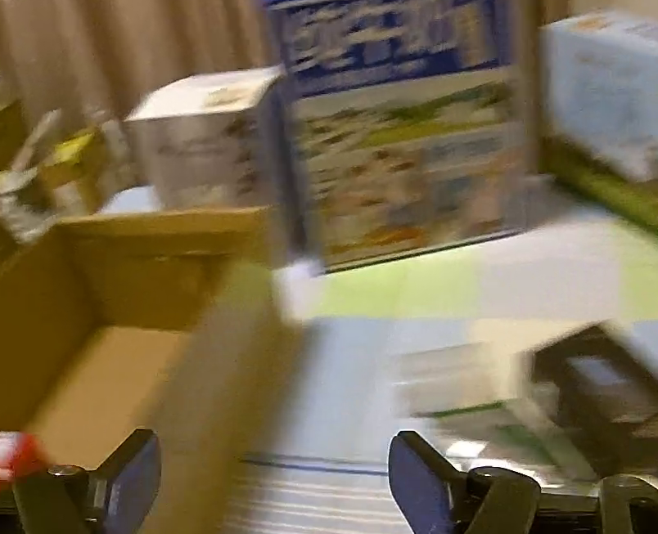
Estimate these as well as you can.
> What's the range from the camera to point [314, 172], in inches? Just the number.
22.2
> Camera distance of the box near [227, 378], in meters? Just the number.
0.405
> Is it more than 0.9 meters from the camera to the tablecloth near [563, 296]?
No.
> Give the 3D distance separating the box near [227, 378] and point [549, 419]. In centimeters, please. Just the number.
22.9
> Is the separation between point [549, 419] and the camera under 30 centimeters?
No.
